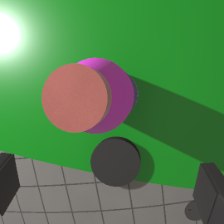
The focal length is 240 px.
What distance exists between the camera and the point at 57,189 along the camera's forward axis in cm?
26.3

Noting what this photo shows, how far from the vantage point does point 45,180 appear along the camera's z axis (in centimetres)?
26.4

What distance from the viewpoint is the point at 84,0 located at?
239 millimetres

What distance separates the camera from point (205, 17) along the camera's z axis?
22.3cm

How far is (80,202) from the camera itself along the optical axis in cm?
26.0
